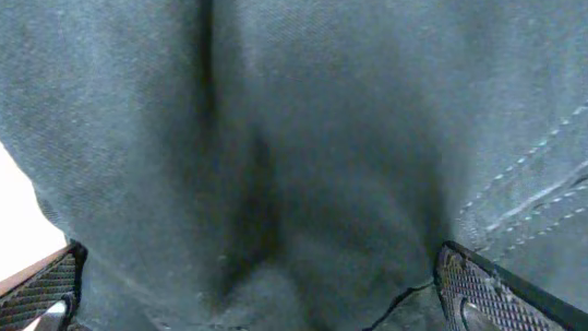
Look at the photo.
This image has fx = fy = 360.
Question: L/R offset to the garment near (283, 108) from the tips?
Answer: right: 5 millimetres

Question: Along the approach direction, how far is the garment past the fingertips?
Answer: 12 millimetres

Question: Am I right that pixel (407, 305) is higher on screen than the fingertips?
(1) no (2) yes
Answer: (1) no

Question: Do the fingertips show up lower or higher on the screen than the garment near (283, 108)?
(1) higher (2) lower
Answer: (2) lower

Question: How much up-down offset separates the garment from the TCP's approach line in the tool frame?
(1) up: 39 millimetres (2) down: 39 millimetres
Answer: (1) up: 39 millimetres

